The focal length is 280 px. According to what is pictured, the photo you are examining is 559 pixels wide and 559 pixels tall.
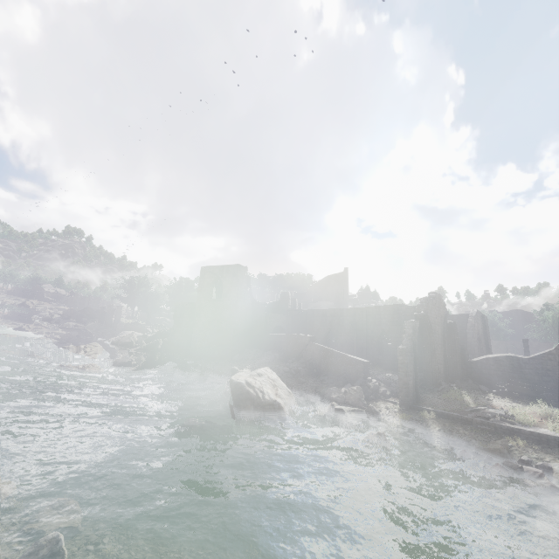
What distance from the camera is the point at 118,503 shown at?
9.18m

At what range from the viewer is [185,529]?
841cm

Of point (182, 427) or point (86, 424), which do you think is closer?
point (182, 427)

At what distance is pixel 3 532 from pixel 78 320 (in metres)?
66.8

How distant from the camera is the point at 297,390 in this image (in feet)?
72.7

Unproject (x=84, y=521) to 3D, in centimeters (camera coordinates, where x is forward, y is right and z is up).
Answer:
(805, -563, -698)

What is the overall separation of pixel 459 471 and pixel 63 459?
16.5 meters

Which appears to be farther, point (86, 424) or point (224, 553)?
point (86, 424)

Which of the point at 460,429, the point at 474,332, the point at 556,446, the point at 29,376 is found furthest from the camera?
the point at 474,332

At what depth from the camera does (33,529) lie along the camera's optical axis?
24.1 feet

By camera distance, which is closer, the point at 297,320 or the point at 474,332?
the point at 474,332

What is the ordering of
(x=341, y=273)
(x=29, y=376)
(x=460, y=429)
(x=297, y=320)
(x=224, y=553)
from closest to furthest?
(x=224, y=553), (x=460, y=429), (x=29, y=376), (x=297, y=320), (x=341, y=273)

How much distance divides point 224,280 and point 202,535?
90.6ft

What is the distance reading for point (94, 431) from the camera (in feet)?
48.4

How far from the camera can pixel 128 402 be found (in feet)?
68.7

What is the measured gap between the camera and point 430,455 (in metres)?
13.4

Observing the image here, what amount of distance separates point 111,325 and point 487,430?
61405 millimetres

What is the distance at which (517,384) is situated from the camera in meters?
20.2

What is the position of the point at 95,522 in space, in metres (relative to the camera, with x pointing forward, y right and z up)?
(8.04, -5.29, -7.00)

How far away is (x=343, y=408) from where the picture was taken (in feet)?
56.7

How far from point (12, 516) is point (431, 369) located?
76.4 ft

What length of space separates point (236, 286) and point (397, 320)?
1884 cm

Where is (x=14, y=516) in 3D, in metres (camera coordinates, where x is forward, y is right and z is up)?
(7.68, -7.28, -6.51)
